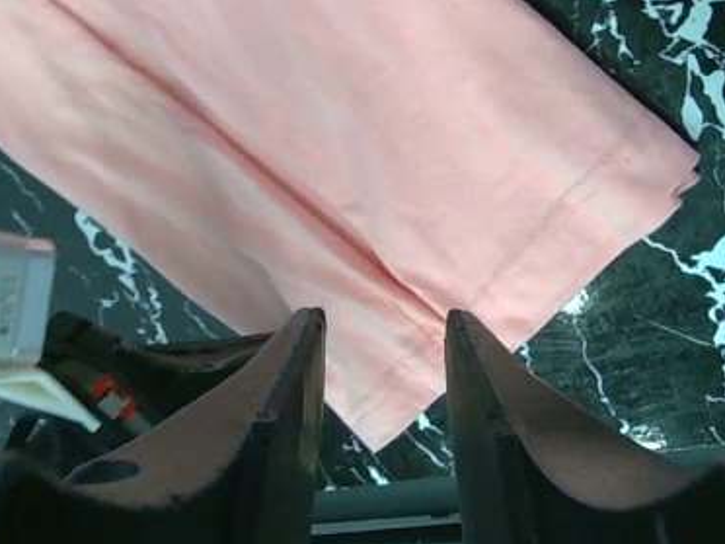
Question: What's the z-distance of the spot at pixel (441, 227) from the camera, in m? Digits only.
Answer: 0.315

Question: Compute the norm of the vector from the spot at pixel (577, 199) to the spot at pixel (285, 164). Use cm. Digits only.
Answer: 12.8

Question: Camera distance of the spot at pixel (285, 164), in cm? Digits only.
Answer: 33.5

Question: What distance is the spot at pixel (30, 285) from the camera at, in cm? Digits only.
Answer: 25.5

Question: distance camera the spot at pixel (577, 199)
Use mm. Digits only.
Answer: 281

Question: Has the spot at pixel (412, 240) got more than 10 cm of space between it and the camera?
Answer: yes

